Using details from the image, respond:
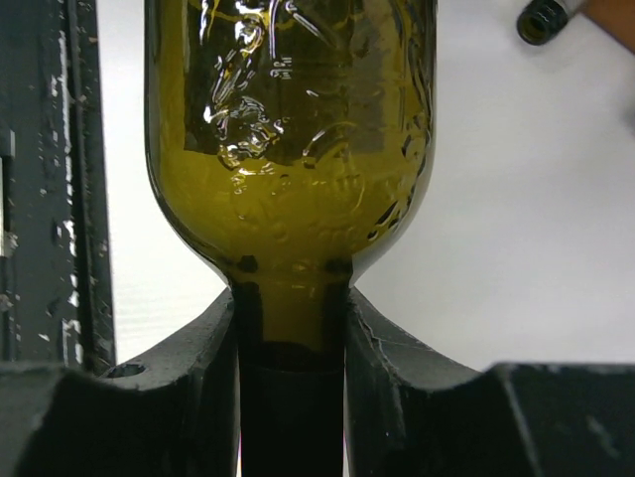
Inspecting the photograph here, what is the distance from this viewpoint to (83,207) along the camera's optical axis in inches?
11.07

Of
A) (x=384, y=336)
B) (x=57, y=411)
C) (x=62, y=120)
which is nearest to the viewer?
(x=57, y=411)

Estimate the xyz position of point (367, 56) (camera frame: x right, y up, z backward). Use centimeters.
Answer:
(1.1, 4.2, -9.9)

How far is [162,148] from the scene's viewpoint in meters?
0.104

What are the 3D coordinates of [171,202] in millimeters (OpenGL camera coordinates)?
(-37, 9, -107)

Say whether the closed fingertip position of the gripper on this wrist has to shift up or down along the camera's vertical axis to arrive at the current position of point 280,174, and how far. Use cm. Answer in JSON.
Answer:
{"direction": "up", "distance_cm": 3.2}

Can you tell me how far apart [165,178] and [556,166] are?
278 mm

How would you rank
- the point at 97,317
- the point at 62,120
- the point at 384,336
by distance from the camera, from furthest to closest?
the point at 62,120 > the point at 97,317 > the point at 384,336

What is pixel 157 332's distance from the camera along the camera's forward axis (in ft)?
0.873

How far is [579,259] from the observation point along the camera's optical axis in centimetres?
28.4

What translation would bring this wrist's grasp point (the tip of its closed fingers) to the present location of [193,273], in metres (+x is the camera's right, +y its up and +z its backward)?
(-0.071, -0.005, -0.125)

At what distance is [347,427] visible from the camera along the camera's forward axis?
0.116m

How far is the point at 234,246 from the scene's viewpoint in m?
0.104

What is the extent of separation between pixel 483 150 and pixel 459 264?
0.082m

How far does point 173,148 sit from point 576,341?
273 millimetres

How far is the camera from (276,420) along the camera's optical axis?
4.53 inches

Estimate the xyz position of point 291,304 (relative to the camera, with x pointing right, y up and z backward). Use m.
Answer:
(-0.007, -0.017, -0.109)

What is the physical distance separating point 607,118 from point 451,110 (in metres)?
0.108

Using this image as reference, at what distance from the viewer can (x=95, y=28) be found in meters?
0.309

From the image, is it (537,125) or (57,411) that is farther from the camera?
(537,125)

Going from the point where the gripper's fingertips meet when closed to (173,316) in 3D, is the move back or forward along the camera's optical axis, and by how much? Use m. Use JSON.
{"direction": "forward", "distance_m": 0.119}

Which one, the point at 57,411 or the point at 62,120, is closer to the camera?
the point at 57,411

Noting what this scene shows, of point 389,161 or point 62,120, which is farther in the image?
point 62,120

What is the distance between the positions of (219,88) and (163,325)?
0.675ft

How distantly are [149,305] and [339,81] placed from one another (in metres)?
0.220

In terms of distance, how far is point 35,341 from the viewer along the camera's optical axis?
260mm

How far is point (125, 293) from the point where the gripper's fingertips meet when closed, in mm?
168
